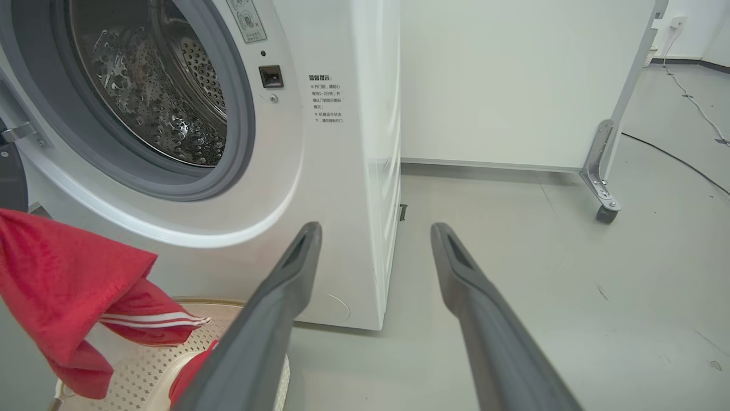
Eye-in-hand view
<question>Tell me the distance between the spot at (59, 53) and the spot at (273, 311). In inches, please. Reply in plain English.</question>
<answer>The distance of the spot at (59, 53) from the spot at (273, 311) is about 20.1 in.</answer>
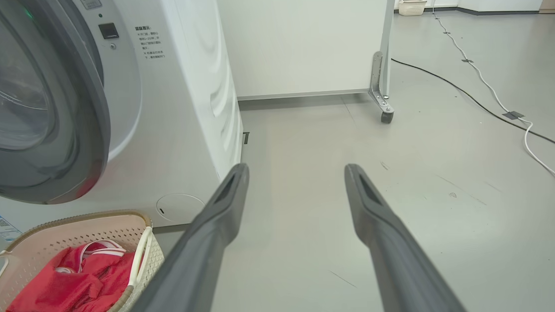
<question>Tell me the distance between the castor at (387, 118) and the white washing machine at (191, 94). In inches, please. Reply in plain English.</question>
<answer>The distance of the castor at (387, 118) from the white washing machine at (191, 94) is about 29.7 in.</answer>
